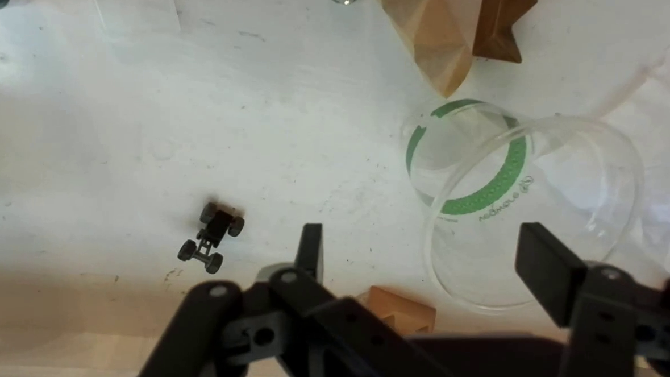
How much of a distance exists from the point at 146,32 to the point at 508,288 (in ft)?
1.044

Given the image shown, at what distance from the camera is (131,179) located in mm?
246

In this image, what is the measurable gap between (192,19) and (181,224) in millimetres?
124

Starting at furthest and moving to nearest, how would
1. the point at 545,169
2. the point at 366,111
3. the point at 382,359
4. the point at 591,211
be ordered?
1. the point at 591,211
2. the point at 545,169
3. the point at 366,111
4. the point at 382,359

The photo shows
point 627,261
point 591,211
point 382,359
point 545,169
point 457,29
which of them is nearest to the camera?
point 382,359

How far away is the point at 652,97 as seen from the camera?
0.843ft

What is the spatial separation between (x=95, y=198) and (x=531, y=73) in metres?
0.269

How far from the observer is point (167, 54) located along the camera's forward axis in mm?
216

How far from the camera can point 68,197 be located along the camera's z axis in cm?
24.6

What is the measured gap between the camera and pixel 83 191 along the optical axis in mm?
245

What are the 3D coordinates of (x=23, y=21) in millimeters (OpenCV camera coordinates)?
(-147, -79, 200)

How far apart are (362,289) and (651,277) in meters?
0.255

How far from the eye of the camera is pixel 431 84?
0.235 meters

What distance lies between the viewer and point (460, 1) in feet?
0.728

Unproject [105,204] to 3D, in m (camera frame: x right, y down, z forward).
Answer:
(-0.136, 0.010, 0.251)

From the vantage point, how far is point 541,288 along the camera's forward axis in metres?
0.141

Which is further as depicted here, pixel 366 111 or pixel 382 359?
pixel 366 111

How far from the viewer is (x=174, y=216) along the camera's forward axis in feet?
0.859

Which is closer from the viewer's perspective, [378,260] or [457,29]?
[457,29]

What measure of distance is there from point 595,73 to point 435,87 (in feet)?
0.351

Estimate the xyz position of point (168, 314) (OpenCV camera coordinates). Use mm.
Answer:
(-117, 89, 298)

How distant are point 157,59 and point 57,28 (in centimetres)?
4.5

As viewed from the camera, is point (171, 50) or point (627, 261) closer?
point (171, 50)
